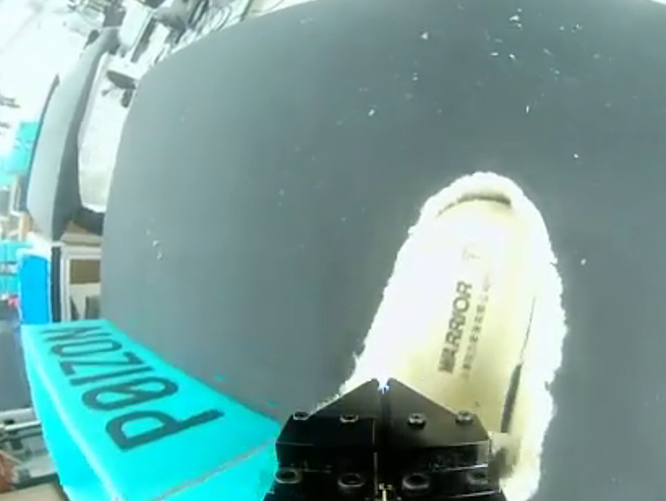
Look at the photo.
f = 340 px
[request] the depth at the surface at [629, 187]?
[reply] Depth: 0.136 meters.
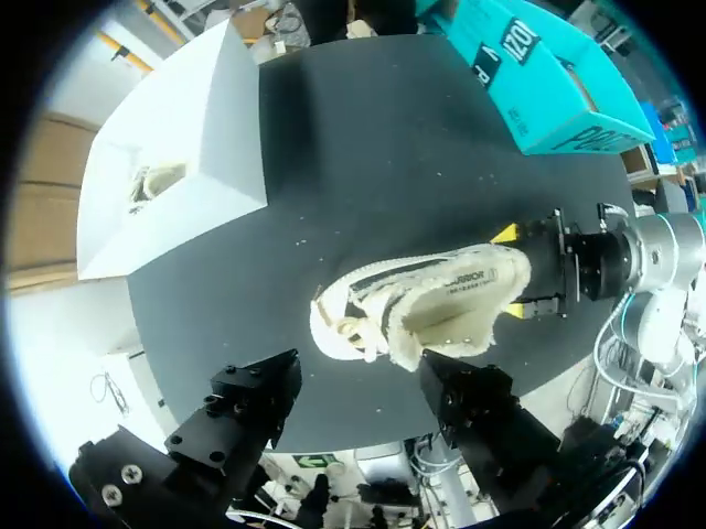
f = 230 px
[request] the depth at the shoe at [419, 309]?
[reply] Depth: 0.256 meters.
